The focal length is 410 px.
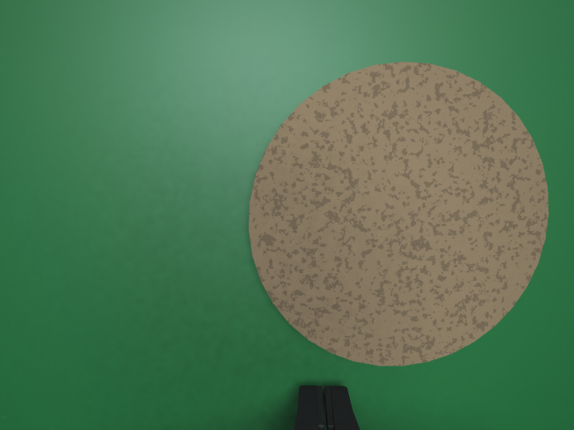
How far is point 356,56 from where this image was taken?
13.4cm

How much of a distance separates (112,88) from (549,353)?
0.18 meters

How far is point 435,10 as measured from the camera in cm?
13.4

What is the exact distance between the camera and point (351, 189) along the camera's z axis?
0.444 feet

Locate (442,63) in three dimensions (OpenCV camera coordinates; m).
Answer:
(0.051, -0.050, 0.136)

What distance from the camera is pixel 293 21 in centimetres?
13.1

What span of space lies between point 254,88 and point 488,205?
0.286ft

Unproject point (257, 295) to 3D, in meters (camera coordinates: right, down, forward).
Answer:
(-0.010, 0.028, 0.142)

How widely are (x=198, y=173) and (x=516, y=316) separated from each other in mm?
124

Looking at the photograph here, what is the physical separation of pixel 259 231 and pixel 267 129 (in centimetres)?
3.3

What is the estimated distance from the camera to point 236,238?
0.14 meters

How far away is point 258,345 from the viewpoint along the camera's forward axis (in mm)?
144

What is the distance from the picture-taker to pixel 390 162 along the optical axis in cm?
13.5

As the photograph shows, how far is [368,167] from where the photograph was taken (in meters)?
0.14
